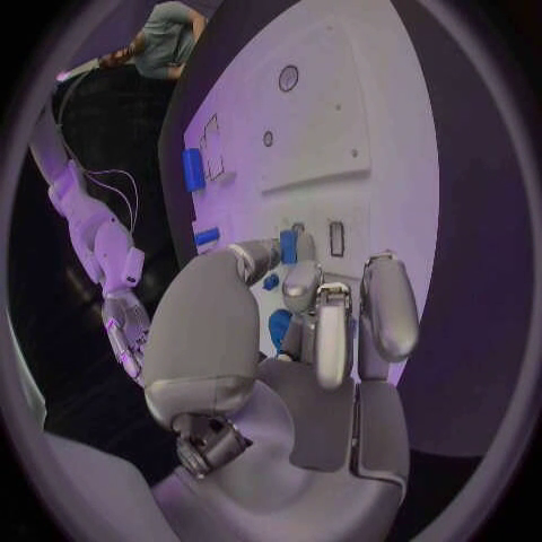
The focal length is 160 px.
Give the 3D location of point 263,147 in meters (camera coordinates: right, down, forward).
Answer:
(-0.009, -0.100, 0.134)

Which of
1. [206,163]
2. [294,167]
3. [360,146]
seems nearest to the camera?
[360,146]

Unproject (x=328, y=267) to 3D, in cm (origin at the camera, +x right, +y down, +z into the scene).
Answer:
(4.9, -0.3, 12.9)

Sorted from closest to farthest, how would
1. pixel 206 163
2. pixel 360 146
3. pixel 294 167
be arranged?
pixel 360 146 < pixel 294 167 < pixel 206 163

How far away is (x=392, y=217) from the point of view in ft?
0.291

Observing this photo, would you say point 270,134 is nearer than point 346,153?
No

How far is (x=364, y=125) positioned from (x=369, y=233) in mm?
65

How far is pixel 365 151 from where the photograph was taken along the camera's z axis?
3.25 inches

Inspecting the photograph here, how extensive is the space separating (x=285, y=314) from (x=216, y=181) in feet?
0.608

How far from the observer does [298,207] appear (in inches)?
5.20

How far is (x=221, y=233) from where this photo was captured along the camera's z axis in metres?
0.227

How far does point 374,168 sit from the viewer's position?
0.087 m

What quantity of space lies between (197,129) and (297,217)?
0.237m

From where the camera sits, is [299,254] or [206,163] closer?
[299,254]

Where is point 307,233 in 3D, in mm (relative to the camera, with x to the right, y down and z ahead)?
(31, -27, 130)

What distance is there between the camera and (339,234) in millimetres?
115

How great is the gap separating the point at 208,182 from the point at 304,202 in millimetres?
178

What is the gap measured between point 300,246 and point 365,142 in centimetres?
8.4

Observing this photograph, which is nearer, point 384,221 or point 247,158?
point 384,221

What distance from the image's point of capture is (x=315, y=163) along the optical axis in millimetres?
108

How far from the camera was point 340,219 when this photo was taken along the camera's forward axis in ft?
0.365

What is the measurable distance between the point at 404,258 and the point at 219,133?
222 millimetres

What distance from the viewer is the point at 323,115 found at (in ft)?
0.297
